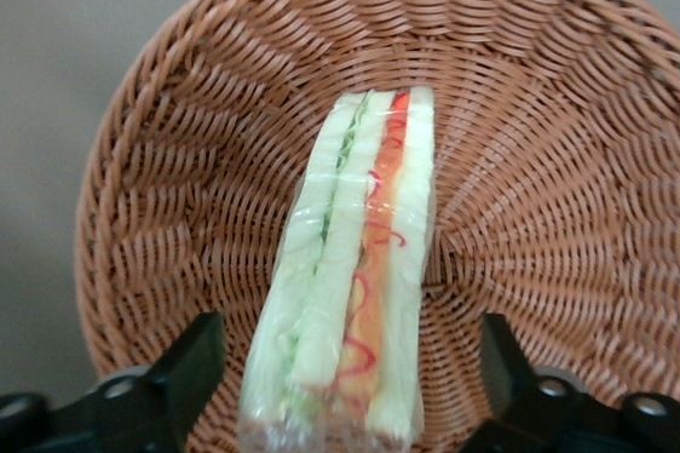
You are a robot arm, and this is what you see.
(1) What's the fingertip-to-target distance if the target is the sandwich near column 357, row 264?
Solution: 2.5 centimeters
